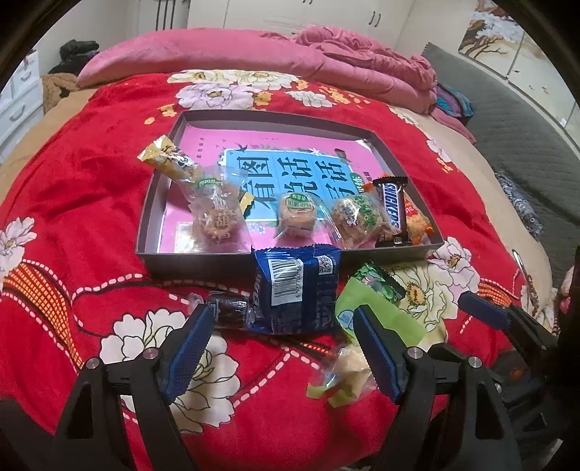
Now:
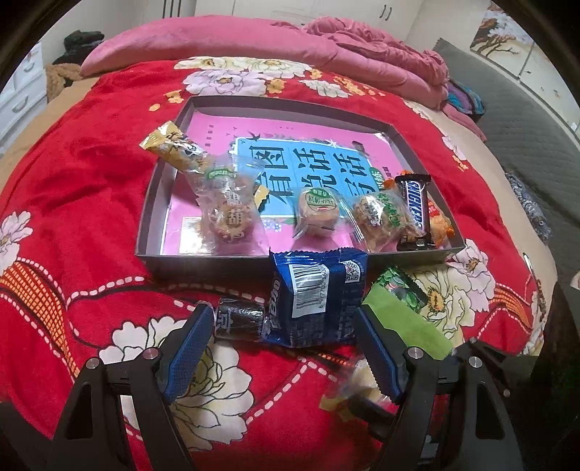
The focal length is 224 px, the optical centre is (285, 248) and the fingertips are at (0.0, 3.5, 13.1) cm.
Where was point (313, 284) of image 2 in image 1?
[288, 275]
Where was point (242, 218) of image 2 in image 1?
[228, 220]
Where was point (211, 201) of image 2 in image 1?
[201, 207]
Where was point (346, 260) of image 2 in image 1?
[320, 255]
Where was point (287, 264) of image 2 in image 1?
[266, 259]
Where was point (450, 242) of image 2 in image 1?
[430, 240]
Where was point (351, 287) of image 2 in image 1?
[325, 279]
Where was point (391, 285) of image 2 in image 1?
[367, 279]
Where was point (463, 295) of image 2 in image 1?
[444, 290]
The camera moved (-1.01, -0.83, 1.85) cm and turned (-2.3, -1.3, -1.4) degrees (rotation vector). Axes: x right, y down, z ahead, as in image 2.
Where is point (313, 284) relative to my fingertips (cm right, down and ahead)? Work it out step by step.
In image 1: (288, 275)
Lens distortion: small
Without the rotation = (288, 275) rotated by (2.3, 1.3, 1.4) degrees = (293, 266)
Disparity in x = 293 - 313 = -20 px
Pixels from centre = 293 - 285 = 8 px
Depth = (focal length × move right - pixels from centre × move ahead) / disparity = (224 × (-1.01) - 8 × 1.85) / (-20) = (-226.24 - 14.8) / (-20) = -241.04 / (-20) = 12.1 cm
Right of the camera = (x - centre x) × depth / focal length = (313 - 285) × 12.1 / 224 = 1.5 cm
Down from the camera = (y - centre y) × depth / focal length = (284 - 248) × 12.1 / 224 = 1.9 cm
From the fingertips = (right, down, depth) - fingertips = (1.5, 1.9, 12.1) - (0.0, 3.5, 13.1) = (1.5, -1.6, -1.0) cm
Between the fingers? maybe
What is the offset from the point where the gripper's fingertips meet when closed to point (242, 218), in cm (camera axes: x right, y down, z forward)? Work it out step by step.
In image 1: (228, 220)
Lens distortion: small
Without the rotation = (228, 220) rotated by (2.3, 1.3, 1.4) degrees = (234, 210)
Disparity in x = 234 - 242 = -8 px, too small to triangulate
Depth by eye ≈ 13.8 cm
Right of the camera = (x - centre x) × depth / focal length = (242 - 285) × 13.8 / 224 = -2.6 cm
Down from the camera = (y - centre y) × depth / focal length = (218 - 248) × 13.8 / 224 = -1.8 cm
From the fingertips = (right, down, depth) - fingertips = (-2.6, -1.8, 13.8) - (0.0, 3.5, 13.1) = (-2.6, -5.3, 0.7) cm
Between the fingers? no
